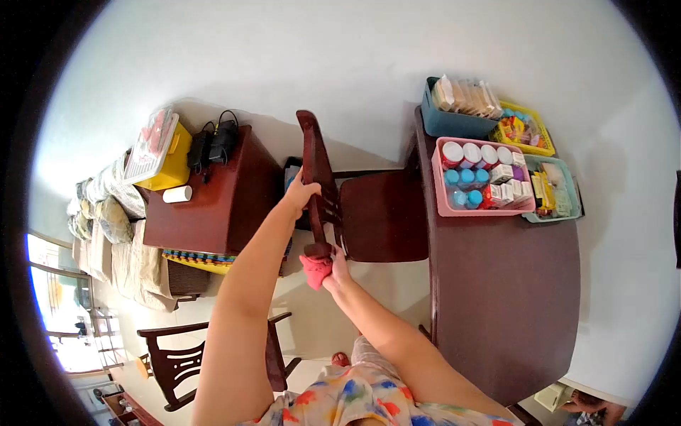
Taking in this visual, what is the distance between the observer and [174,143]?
0.59 meters

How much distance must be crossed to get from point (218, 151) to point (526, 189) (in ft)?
3.70

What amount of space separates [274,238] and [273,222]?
3.3 centimetres

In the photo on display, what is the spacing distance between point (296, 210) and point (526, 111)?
98.5 cm

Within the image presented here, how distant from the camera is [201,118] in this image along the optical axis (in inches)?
27.47

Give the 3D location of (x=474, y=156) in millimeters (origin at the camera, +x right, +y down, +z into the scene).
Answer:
(346, -194, 577)

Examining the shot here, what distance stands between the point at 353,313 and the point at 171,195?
93.3 centimetres

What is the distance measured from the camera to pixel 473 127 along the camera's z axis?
0.67 meters

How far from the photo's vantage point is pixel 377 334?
39.4cm

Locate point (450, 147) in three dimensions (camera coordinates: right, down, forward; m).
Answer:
(0.266, -0.213, 0.580)

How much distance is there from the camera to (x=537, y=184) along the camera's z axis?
578 mm

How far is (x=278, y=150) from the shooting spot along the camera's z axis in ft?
3.38

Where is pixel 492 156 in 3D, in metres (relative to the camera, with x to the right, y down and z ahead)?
(0.421, -0.204, 0.580)

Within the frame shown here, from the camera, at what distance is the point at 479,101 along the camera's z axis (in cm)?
55.6

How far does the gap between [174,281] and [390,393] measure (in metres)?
1.33

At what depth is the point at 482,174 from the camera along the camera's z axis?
2.008 feet

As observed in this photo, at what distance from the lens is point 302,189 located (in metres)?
0.48
